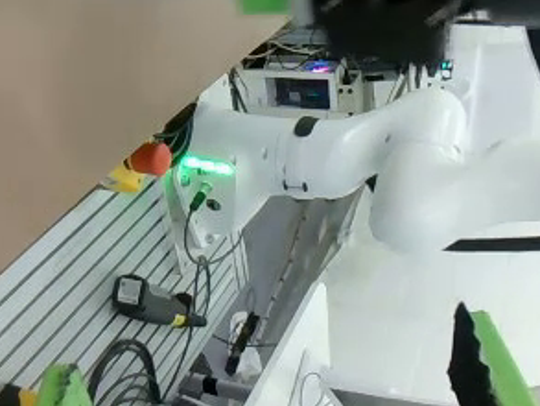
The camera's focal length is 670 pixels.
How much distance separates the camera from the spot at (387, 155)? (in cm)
Around 84.8 cm

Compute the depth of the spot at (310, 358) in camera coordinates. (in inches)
Around 52.2 in

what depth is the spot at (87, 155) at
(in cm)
Around 54.5 cm

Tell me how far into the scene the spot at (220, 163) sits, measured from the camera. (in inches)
Around 36.5 in

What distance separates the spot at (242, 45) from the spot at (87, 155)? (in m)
Around 0.326 m

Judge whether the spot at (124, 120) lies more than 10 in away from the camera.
Yes

